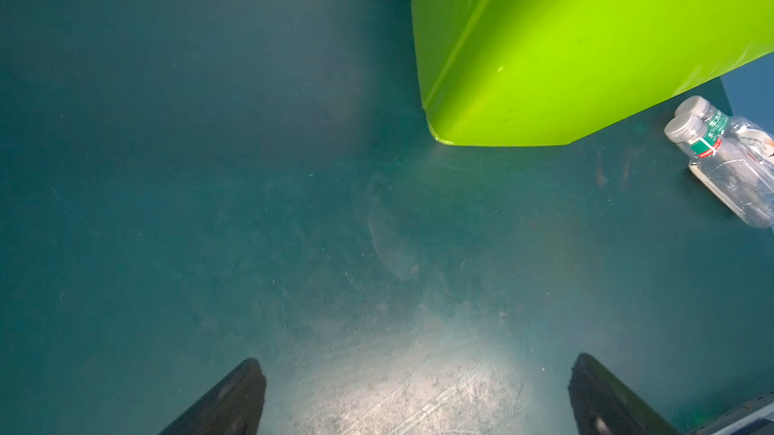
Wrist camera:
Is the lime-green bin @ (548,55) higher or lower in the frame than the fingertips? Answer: In the frame, the lime-green bin @ (548,55) appears higher than the fingertips.
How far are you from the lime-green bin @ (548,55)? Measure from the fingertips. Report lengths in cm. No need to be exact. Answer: My estimate: 20 cm.
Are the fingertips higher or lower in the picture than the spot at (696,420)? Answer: The fingertips are higher in the picture.
